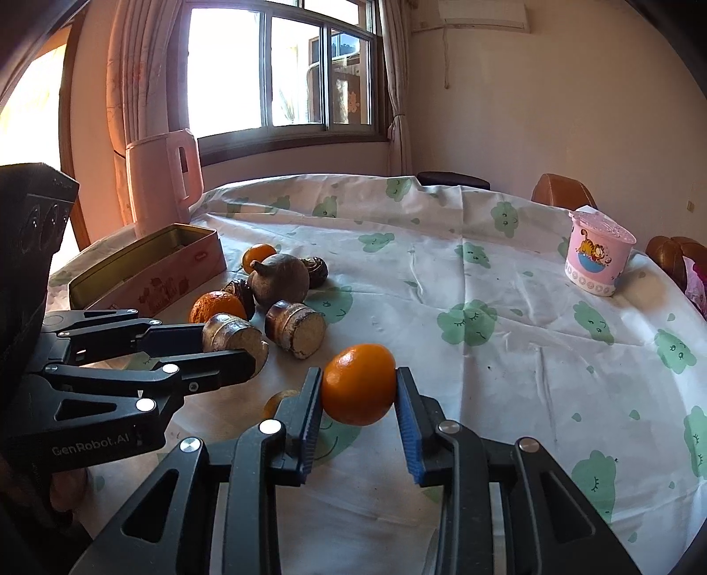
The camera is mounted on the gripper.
Compute the depth of the pink jug at (161, 182) in camera coordinates.
=> around 39.2 centimeters
Does the camera see pixel (400, 460) from a shorter distance than pixel (487, 201)?
=> yes
Please identify which of pixel (188, 360) and pixel (238, 263) is nearest the camera.
=> pixel (188, 360)
Pixel (297, 229) vs pixel (533, 401): is the first one farther from the camera?
=> yes
Judge whether pixel (272, 125) lies more than 300 centimeters away from the camera.
=> no
